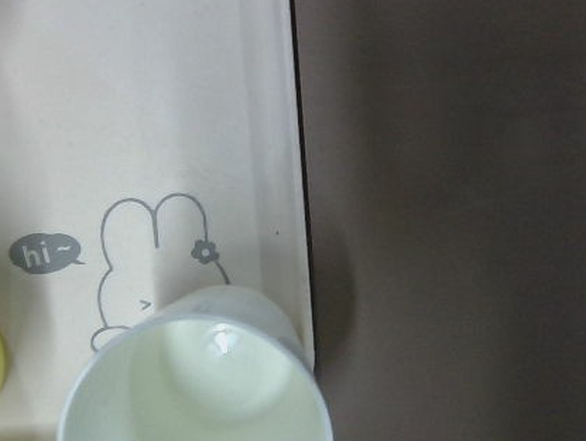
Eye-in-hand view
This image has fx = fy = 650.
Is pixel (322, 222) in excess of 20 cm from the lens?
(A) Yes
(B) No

(A)

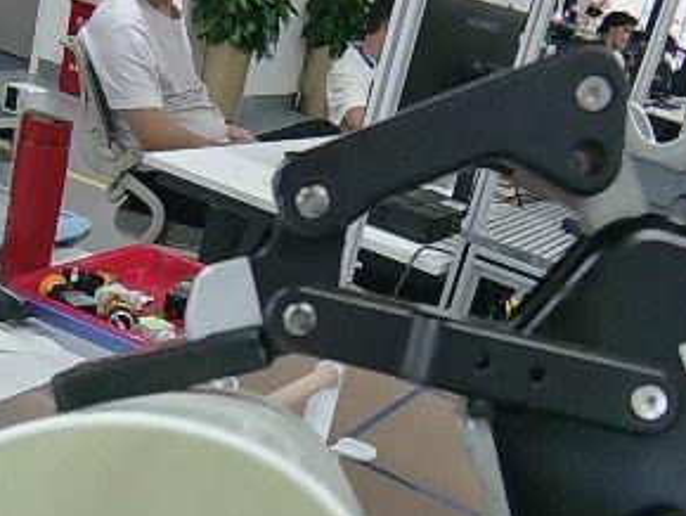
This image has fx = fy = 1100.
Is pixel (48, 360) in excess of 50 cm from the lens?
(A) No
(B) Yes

(B)

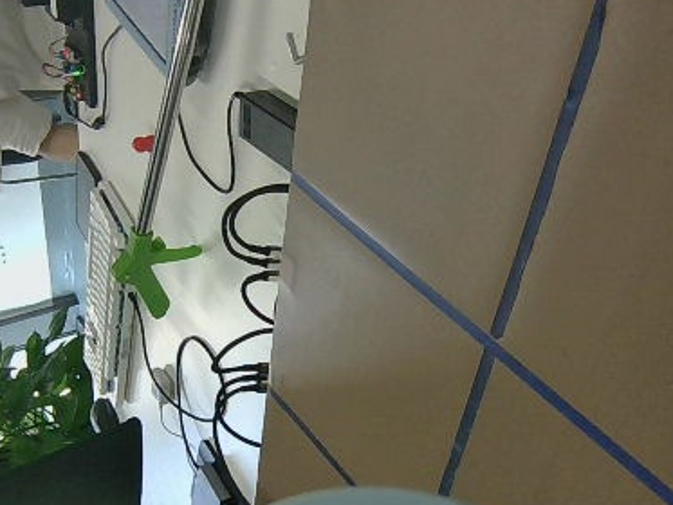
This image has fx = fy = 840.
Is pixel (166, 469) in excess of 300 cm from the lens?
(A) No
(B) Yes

(A)

